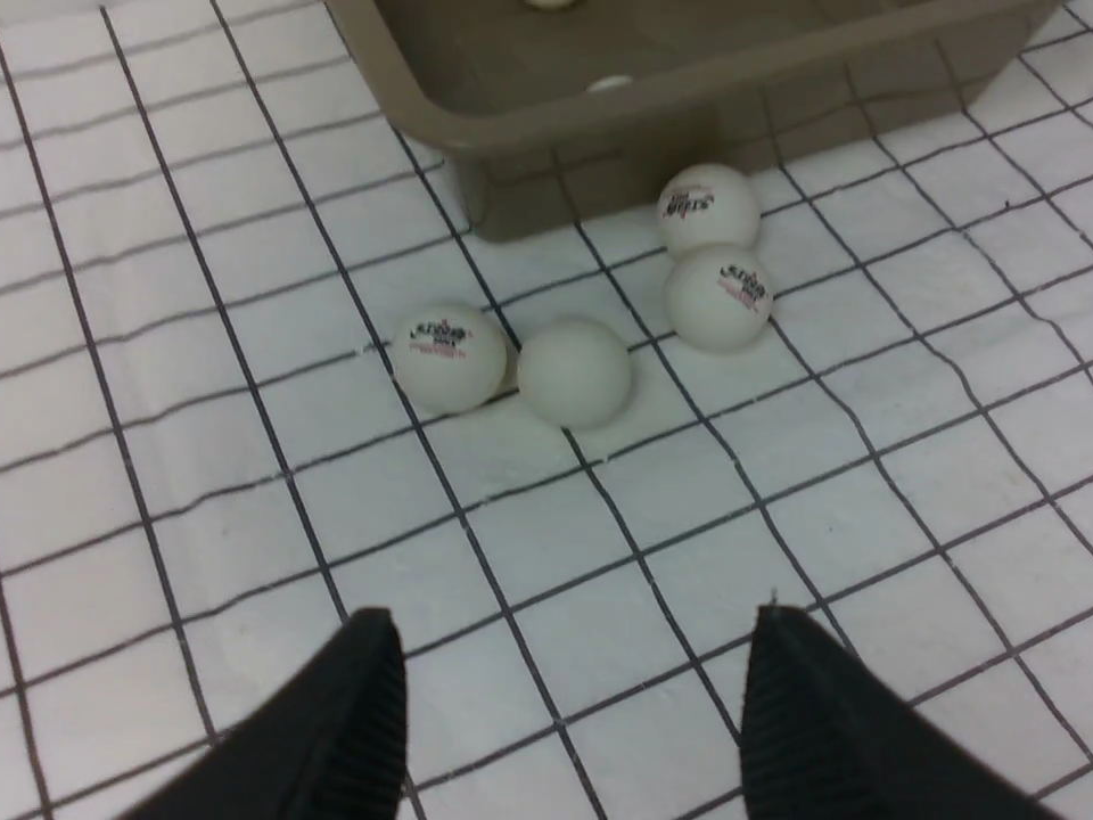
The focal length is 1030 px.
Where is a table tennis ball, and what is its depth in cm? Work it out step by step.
Position in the image: (705, 203)
Endpoints: (657, 216), (756, 200)
Size in the image = sqrt((756 - 657)^2 + (216 - 200)^2) = 100 px
Actual size ≈ 3.7 cm
Distance = focal length * actual size / size in the image = 1030 * 3.7 / 100 = 38.1 cm
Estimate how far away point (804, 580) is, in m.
0.340
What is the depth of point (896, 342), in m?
0.394
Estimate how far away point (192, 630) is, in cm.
31.9
